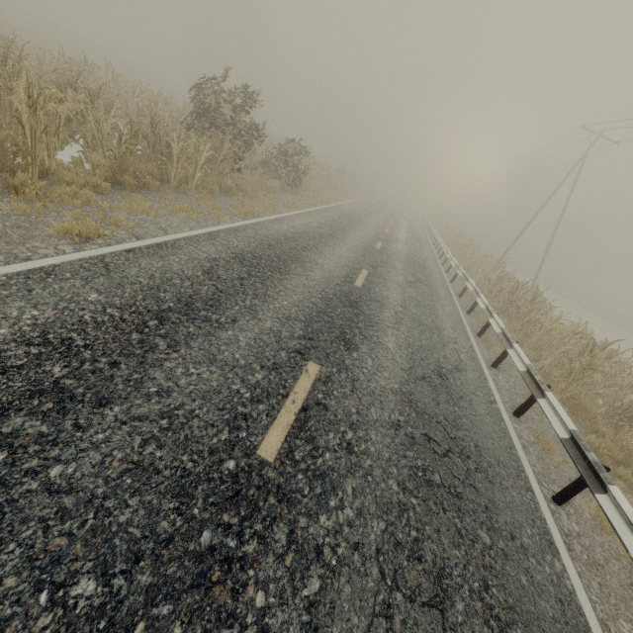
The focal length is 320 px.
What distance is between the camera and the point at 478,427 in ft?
16.8

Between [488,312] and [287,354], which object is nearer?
[287,354]

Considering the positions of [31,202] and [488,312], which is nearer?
[31,202]

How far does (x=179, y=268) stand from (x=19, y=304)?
2201mm

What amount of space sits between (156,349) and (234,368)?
868mm

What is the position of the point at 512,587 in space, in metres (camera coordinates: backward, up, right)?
(-2.99, -2.56, 1.85)

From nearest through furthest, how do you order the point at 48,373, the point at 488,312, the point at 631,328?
the point at 48,373, the point at 488,312, the point at 631,328

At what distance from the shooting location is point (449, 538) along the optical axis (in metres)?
3.10

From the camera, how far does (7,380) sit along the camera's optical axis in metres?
2.55

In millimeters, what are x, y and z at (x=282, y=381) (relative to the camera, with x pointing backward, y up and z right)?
(-3889, -796, -419)

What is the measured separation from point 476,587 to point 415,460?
3.99 ft

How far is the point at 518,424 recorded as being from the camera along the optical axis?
6.21 metres

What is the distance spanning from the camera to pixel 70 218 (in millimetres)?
5184

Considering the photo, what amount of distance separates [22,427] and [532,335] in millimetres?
13831

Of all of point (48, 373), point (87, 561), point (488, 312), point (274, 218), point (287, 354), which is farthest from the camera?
point (274, 218)

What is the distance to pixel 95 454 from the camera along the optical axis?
2350 mm

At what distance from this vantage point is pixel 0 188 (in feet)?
17.0

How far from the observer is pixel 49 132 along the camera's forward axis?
6.29 metres

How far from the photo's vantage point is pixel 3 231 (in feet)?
14.5

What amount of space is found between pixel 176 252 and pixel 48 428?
3873 millimetres

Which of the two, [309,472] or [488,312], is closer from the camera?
[309,472]

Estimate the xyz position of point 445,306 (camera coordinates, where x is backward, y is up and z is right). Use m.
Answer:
(-10.67, 0.35, 4.35)

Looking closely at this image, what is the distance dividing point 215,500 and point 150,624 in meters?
0.75
